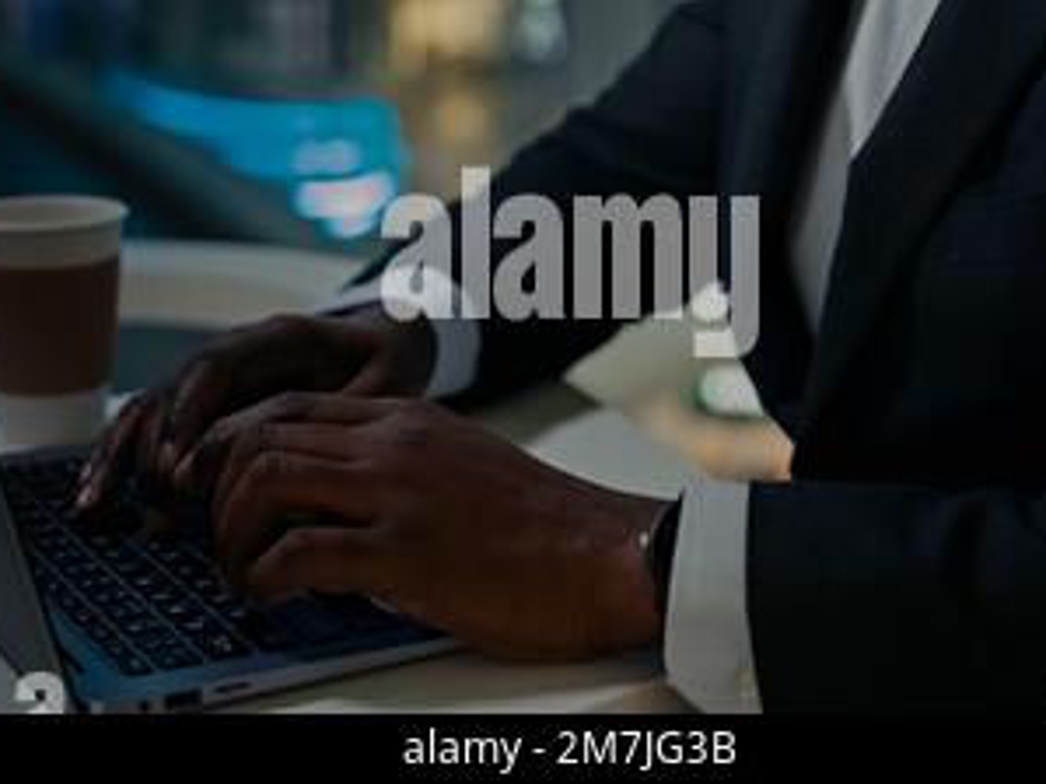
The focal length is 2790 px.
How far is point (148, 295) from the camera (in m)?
1.489
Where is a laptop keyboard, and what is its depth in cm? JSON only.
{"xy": [162, 589], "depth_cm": 102.1}
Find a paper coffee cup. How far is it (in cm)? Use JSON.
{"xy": [47, 313], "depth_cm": 122.2}
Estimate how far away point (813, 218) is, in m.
1.244
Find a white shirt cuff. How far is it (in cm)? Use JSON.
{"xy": [711, 603], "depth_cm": 96.8}
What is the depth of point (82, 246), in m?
1.217
